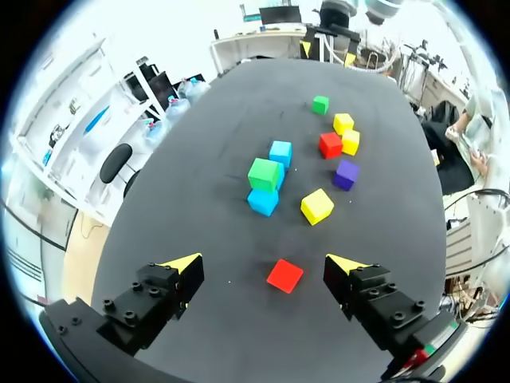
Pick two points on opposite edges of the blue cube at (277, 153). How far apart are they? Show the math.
Actual size ≈ 3.3 cm
Opposite edges: (269, 152), (290, 155)
Size in the image = √((290 - 269)² + (155 - 152)²) = 21 px
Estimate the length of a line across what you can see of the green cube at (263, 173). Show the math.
Actual size ≈ 3.9 cm
Opposite edges: (259, 190), (267, 160)
Size in the image = √((267 - 259)² + (190 - 160)²) = 31 px
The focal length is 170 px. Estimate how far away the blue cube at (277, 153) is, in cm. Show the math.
Depth = focal length · actual size / size in the image = 170 · 3.3 / 21 = 26.7 cm
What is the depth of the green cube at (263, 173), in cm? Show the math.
Depth = focal length · actual size / size in the image = 170 · 3.9 / 31 = 21.4 cm
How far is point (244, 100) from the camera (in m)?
0.399
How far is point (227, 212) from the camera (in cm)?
24.8
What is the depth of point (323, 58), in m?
1.592
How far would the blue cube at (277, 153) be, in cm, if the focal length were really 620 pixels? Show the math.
Depth = focal length · actual size / size in the image = 620 · 3.3 / 21 = 97.4 cm
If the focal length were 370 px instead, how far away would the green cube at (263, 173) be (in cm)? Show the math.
Depth = focal length · actual size / size in the image = 370 · 3.9 / 31 = 46.5 cm
